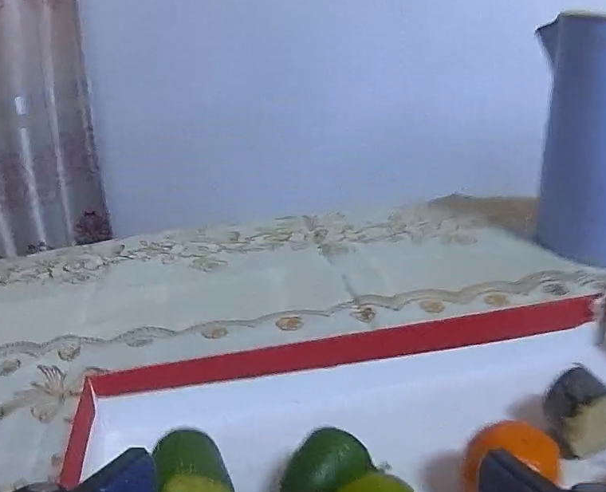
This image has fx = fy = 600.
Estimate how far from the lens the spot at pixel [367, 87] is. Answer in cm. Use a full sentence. The spot at pixel [367, 87] sits 111.2 centimetres from the camera.
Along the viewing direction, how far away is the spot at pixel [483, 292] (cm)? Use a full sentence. The estimated depth of the spot at pixel [483, 292] from the camera is 44.3 centimetres.
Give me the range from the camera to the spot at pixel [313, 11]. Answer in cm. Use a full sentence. From where the picture was taken, the spot at pixel [313, 11] is about 108.6 centimetres away.
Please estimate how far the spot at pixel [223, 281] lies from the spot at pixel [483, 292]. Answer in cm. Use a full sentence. The spot at pixel [223, 281] and the spot at pixel [483, 292] sit about 21.3 centimetres from each other.
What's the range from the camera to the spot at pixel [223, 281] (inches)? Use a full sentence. From the viewpoint of this photo, the spot at pixel [223, 281] is 19.5 inches away.
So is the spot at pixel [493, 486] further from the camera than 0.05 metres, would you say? Yes
